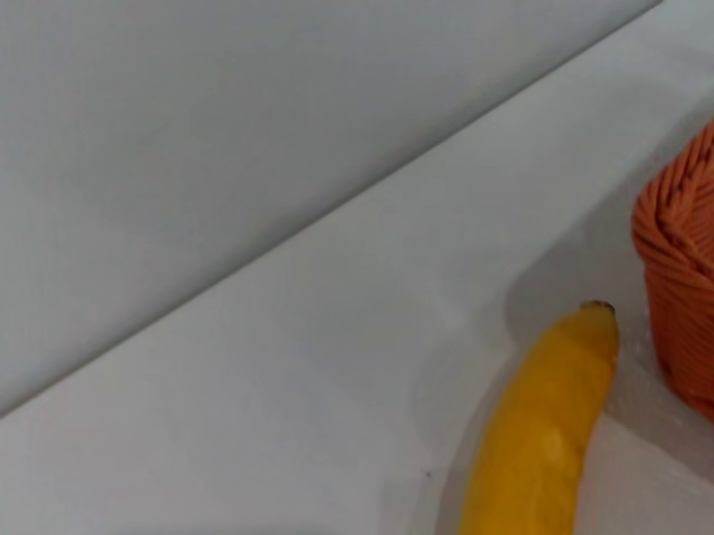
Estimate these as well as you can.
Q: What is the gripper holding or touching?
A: No gripper is visible in the photo, and nothing can be seen being held.
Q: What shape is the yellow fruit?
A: It is long and slightly curved, narrowing toward its dark tip.
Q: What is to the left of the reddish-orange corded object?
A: A banana is lying to the left of it.
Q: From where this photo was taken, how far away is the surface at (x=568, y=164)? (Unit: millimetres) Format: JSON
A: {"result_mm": 405}
